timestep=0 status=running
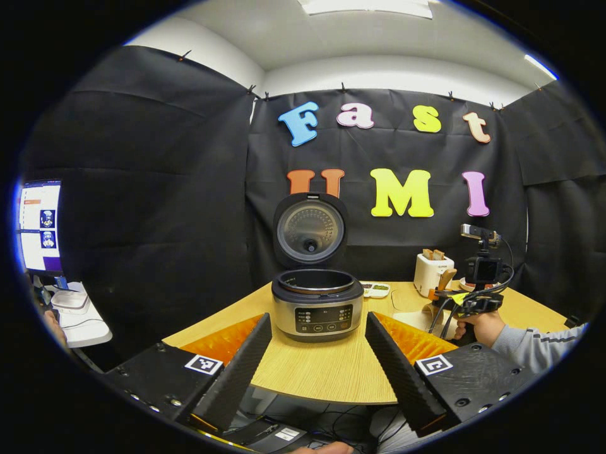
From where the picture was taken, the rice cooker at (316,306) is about 0.380 m away.
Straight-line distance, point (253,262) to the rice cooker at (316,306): 0.830 m.
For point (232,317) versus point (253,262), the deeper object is point (253,262).
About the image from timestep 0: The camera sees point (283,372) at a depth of 0.289 m.
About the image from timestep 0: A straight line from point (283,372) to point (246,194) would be 1.027 m long.
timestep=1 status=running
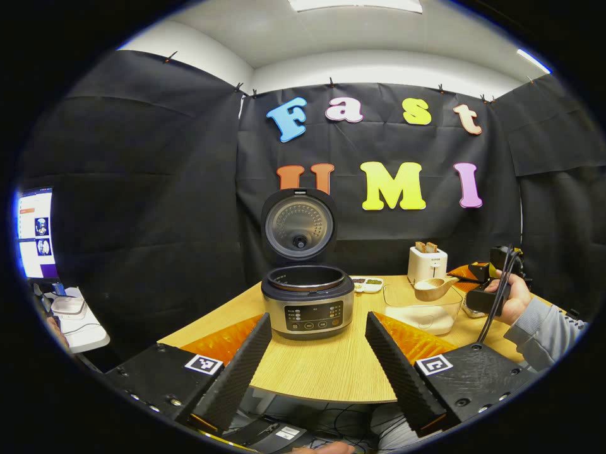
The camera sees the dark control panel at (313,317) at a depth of 0.383 m.
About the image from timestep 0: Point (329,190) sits 1.053 m from the camera.
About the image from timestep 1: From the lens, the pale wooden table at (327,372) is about 0.281 m away.
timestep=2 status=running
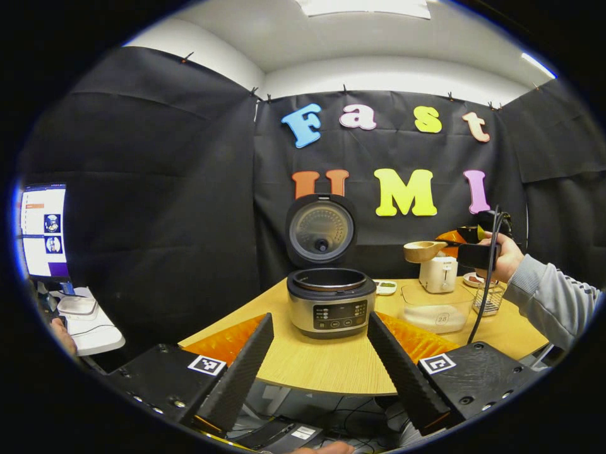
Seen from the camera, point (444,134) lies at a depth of 0.903 m.
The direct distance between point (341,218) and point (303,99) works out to 1.129 m.
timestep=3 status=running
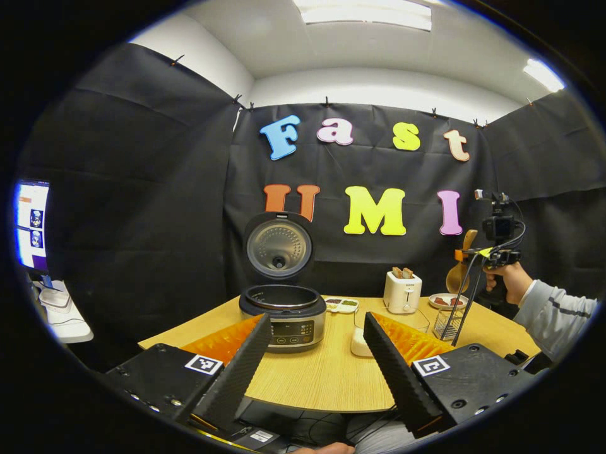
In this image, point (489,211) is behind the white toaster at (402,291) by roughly 0.221 m.
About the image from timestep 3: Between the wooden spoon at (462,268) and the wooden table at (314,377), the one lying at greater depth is the wooden spoon.
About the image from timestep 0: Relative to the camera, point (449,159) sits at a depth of 0.880 m.
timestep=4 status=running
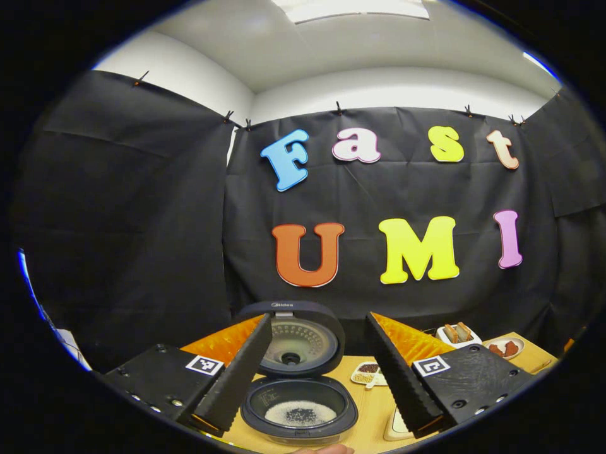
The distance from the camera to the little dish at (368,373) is 0.491 m.
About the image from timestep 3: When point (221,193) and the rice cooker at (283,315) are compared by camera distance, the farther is point (221,193).
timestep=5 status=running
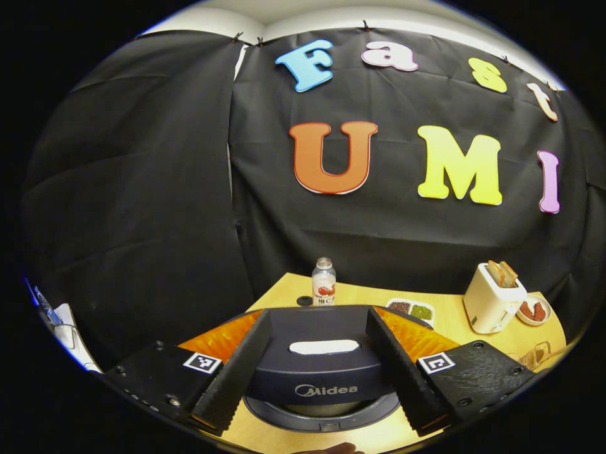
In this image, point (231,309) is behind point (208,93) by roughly 0.276 m.
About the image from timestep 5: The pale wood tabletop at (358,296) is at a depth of 0.602 m.
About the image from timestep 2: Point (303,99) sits 1.127 m from the camera.
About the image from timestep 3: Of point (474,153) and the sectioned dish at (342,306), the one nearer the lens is the sectioned dish at (342,306).
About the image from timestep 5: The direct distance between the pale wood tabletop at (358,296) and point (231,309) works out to 0.601 m.
